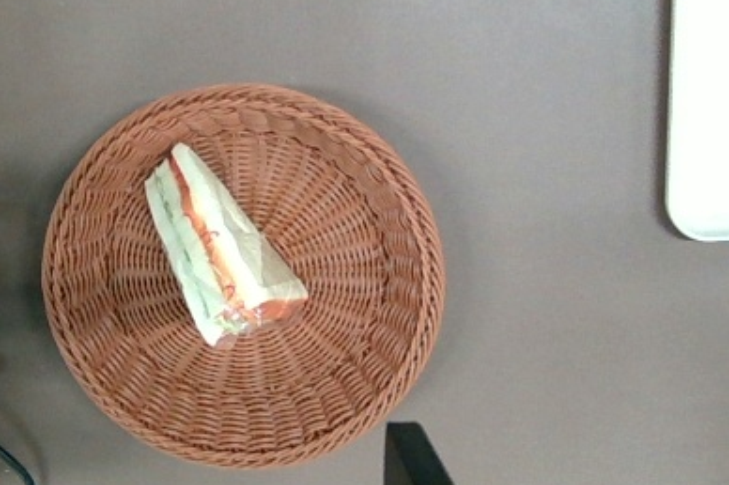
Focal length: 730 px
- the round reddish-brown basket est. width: 0.291 metres
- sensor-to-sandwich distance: 0.476 metres
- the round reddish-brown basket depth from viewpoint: 0.572 metres
